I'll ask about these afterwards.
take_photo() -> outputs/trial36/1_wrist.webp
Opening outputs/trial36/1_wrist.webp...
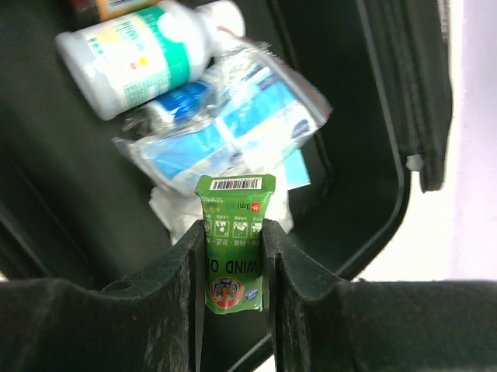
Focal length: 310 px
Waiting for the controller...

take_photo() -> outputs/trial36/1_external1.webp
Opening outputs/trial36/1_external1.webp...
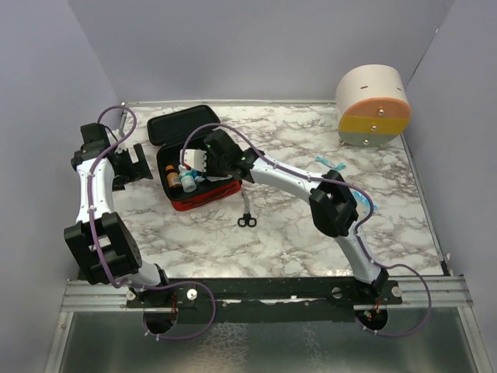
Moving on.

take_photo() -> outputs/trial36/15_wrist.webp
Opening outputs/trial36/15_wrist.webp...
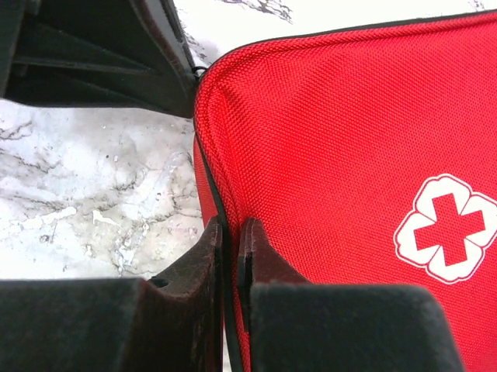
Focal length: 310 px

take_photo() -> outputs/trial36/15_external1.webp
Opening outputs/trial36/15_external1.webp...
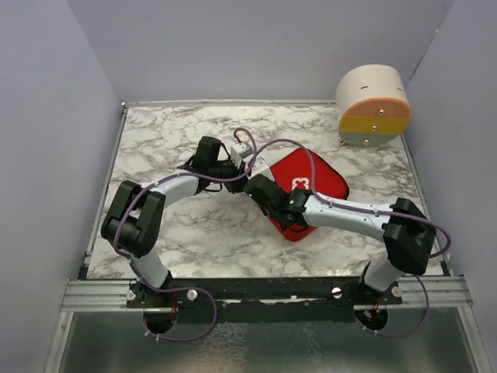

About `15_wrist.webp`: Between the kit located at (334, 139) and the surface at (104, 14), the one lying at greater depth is the kit located at (334, 139).
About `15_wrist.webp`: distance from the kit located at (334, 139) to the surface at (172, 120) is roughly 12.6cm
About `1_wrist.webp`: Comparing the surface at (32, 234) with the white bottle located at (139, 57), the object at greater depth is the white bottle located at (139, 57).
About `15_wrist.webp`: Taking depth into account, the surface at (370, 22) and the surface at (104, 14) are 23.5cm apart.
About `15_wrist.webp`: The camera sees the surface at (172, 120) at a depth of 22.6cm.
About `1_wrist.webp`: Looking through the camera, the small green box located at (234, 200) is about 12.5cm away.
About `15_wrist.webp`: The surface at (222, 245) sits 10.5cm from the camera.
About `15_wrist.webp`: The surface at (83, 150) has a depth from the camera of 21.5cm.
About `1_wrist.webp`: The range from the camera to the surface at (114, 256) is 20.3cm.
